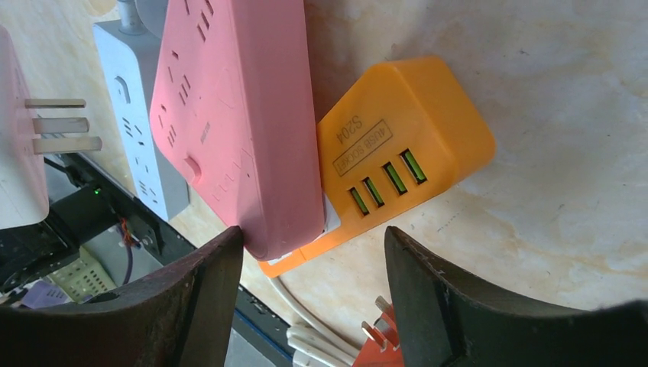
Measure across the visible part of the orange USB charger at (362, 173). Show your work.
Physical size ≈ 4.7 cm
Edge pixels: (331, 111), (386, 220)
Size in pixels = sqrt((386 - 331)^2 + (220 - 111)^2) = 122 px
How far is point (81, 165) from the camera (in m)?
0.44
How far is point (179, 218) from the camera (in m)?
0.36
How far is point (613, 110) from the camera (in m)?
0.10
